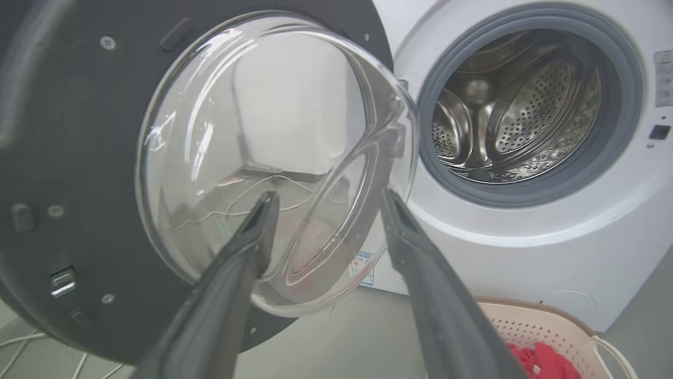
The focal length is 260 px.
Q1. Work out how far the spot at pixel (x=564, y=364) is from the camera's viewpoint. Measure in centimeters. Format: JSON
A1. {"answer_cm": 45.1}

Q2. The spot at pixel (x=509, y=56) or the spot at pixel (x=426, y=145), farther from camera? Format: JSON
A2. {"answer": "spot at pixel (x=509, y=56)"}

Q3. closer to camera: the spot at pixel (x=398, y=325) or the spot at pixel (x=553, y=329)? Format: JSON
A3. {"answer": "spot at pixel (x=553, y=329)"}

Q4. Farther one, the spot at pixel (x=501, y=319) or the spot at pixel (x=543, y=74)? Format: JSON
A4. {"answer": "spot at pixel (x=543, y=74)"}

